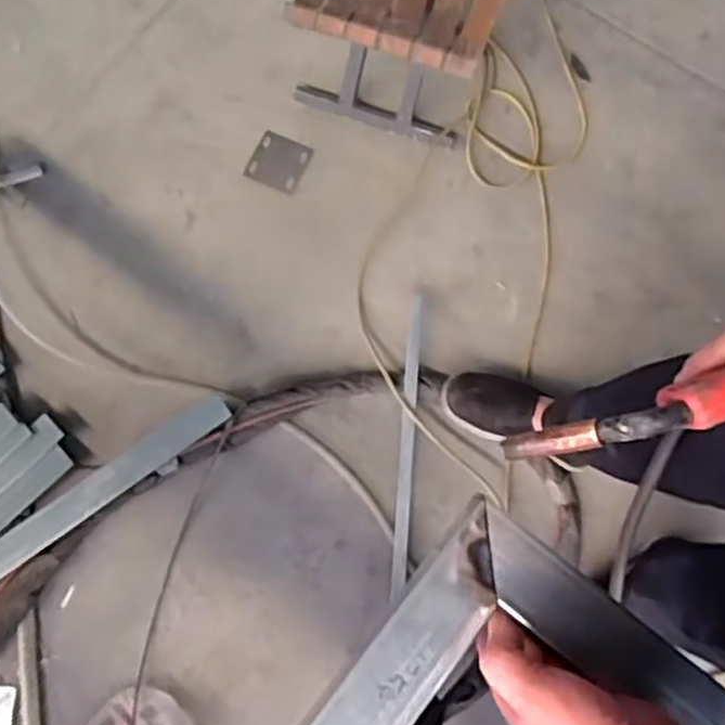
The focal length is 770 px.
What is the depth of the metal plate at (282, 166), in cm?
142.2
